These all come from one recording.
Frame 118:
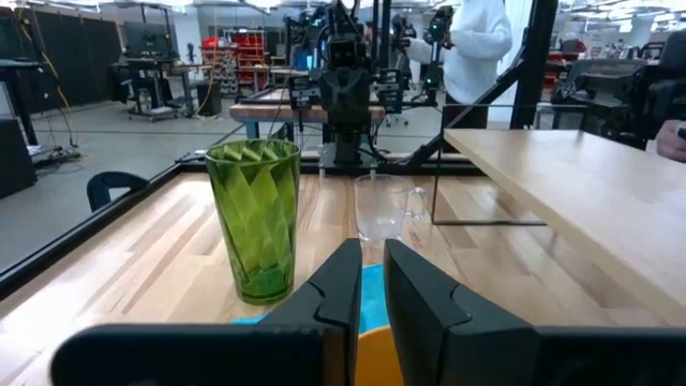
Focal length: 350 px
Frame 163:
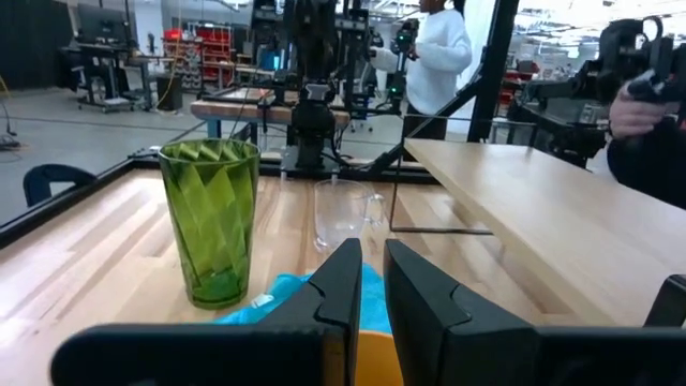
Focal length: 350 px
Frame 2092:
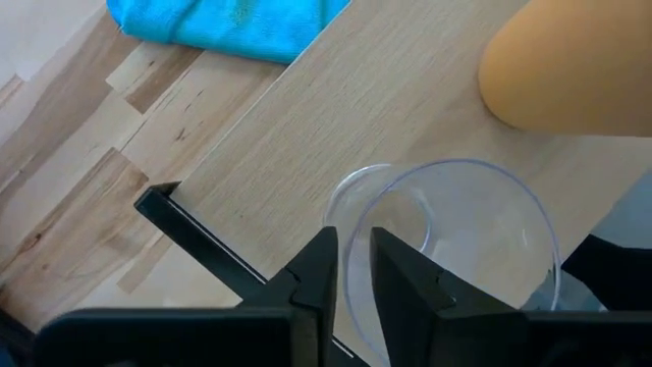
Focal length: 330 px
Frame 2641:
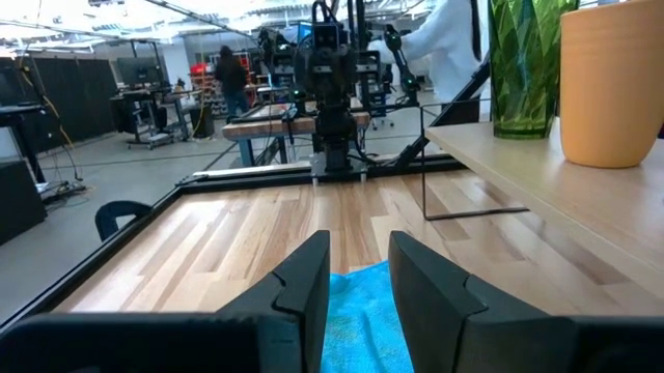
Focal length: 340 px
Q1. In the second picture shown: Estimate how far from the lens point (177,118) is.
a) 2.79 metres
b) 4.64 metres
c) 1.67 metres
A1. b

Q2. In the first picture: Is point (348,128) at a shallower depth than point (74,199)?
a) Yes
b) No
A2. a

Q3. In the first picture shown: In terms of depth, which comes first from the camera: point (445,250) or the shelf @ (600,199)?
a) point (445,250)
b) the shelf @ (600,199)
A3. b

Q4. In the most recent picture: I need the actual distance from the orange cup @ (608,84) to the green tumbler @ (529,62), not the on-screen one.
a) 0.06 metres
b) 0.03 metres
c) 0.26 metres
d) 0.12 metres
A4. d

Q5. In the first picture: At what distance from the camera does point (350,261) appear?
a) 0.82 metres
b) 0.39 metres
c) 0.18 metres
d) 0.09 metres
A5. d

